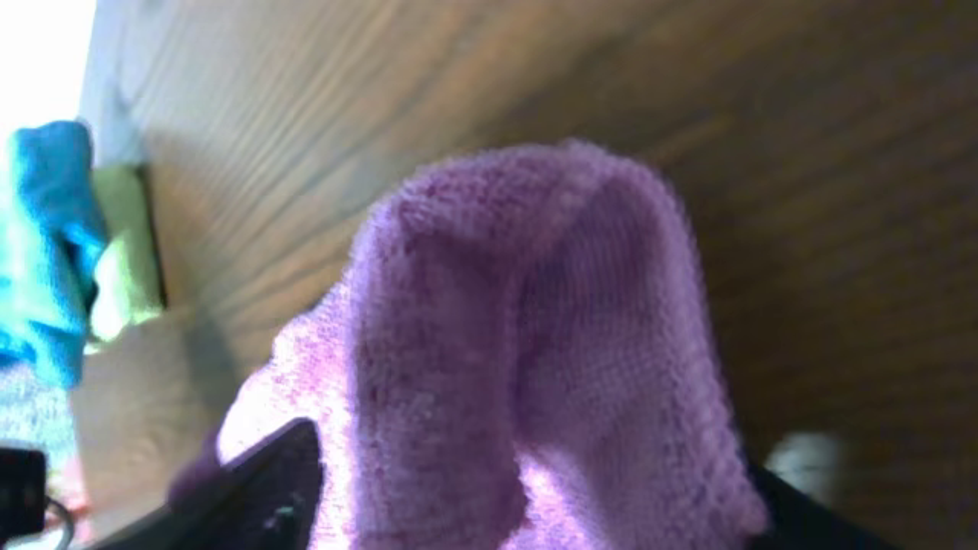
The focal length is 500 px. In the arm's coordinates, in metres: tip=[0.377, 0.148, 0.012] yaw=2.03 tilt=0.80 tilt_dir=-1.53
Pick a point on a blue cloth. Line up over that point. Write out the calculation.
Blue cloth: at (52, 226)
Spot straight below the gripper: (561, 414)
Offset right in the picture ≈ -0.333 m
Offset up in the picture ≈ 0.034 m
Picture right, in the arm's axes = (cos(yaw), sin(yaw)) = (cos(2.03), sin(2.03)) = (-0.443, 0.896)
Picture up, in the arm's axes = (-sin(yaw), cos(yaw)) = (-0.896, -0.443)
Move = offset right * picture right + offset up * picture up = -0.333 * (-0.443, 0.896) + 0.034 * (-0.896, -0.443) = (0.117, -0.313) m
Goal = tip + move = (0.377, 0.148) + (0.117, -0.313) = (0.494, -0.165) m
Length of the move = sqrt(0.117^2 + (-0.313)^2) = 0.334 m
Lined up before moving (within 0.02 m)? 0.334 >= 0.02, so no
